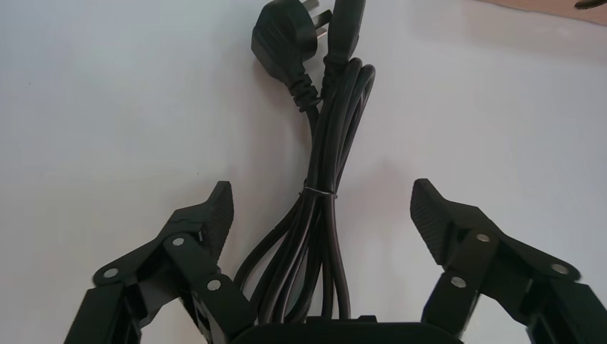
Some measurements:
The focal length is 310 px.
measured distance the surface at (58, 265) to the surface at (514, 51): 29.1 cm
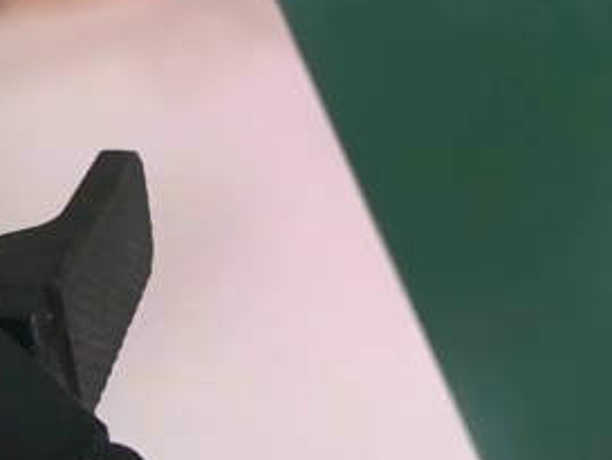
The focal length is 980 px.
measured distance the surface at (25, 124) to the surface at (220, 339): 11.8 cm
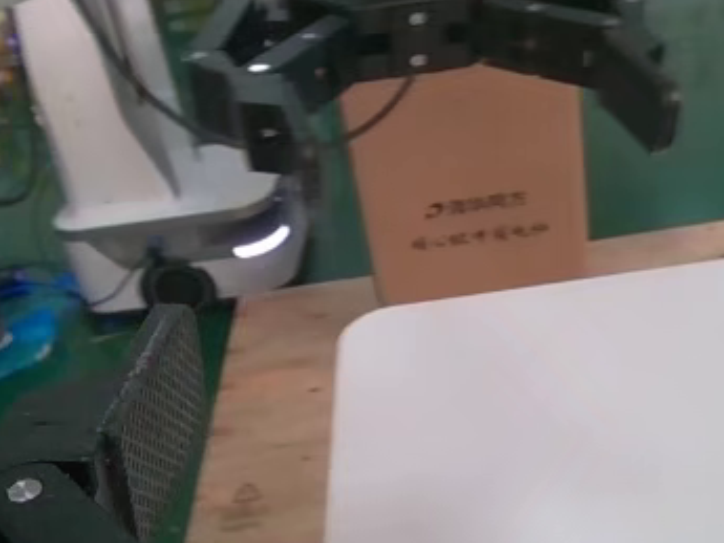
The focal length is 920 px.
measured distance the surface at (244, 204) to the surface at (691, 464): 153.0 cm
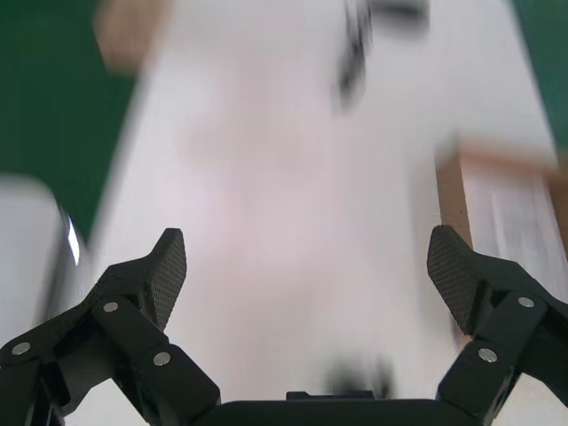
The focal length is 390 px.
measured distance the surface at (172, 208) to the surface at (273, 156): 13.2 cm
